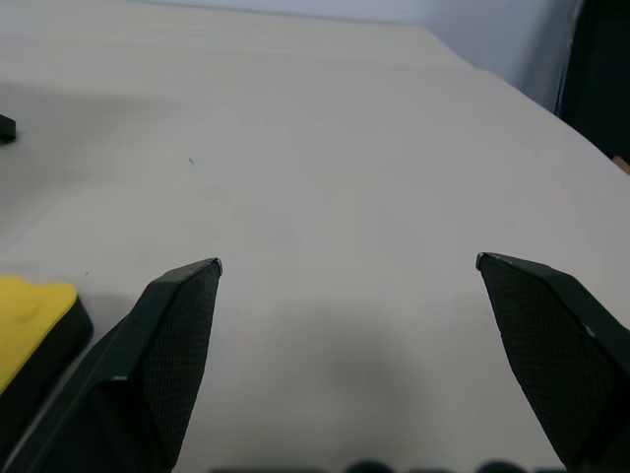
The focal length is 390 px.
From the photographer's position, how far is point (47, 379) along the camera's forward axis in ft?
0.374

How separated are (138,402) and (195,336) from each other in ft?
0.075

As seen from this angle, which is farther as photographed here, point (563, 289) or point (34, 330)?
point (34, 330)

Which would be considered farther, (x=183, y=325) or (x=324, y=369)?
(x=324, y=369)

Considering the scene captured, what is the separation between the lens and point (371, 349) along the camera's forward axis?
0.398ft

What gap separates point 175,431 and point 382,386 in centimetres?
6.2

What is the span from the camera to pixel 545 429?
0.077 meters

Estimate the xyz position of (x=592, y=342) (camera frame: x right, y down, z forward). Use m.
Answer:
(0.046, 0.017, 0.063)

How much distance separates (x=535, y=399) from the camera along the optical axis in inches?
3.06

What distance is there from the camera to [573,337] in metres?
0.066

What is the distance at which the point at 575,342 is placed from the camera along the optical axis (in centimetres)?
6.6

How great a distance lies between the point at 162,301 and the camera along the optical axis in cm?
7.0

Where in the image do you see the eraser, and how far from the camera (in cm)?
(31, 304), 11.6 cm

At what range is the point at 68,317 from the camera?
0.388 ft

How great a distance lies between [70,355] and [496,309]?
0.127 meters

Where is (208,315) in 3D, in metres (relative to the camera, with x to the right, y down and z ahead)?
(-0.024, 0.019, 0.092)

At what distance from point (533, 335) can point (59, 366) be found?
130 millimetres
